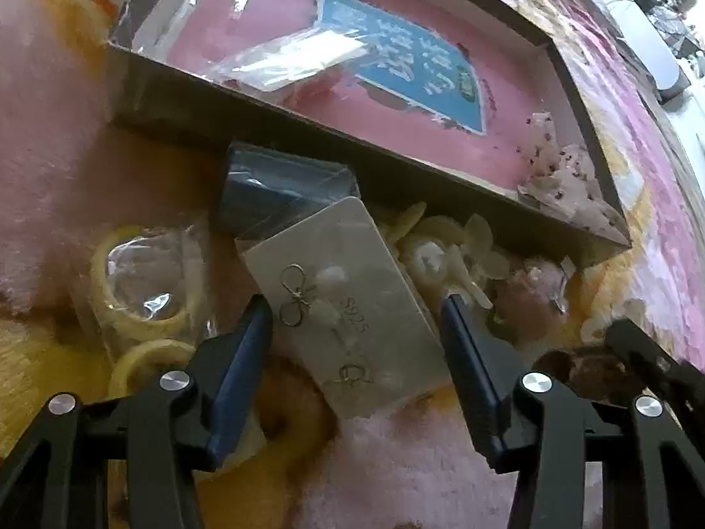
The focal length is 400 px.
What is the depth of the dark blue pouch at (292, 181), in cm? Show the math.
Actual size ≈ 2.6 cm
Endpoints: (281, 231), (298, 155)
Size in pixels = √((298 − 281)² + (231 − 155)²) = 78 px
Depth = focal length × actual size ÷ size in pixels = 400 × 2.6 ÷ 78 = 13.3 cm
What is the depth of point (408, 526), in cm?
11.1
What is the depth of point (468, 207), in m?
0.165
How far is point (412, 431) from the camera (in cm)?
13.2
